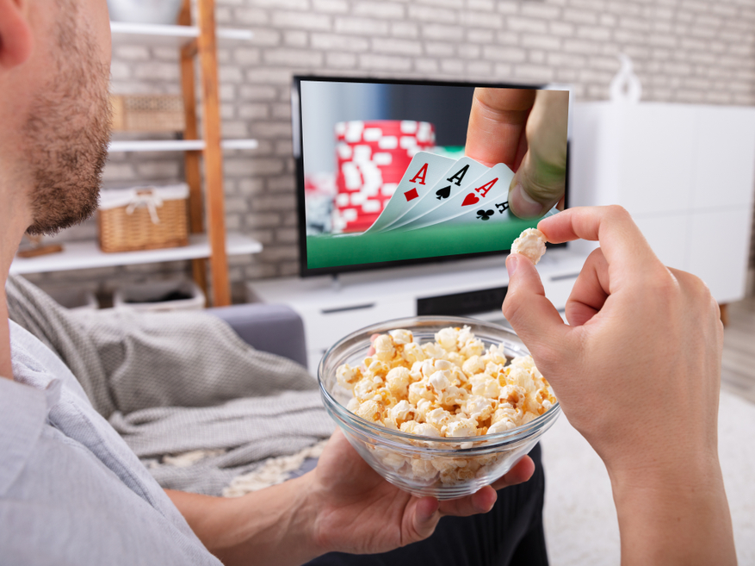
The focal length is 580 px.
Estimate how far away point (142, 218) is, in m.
2.184
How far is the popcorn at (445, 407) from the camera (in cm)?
61.9
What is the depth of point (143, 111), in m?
2.219
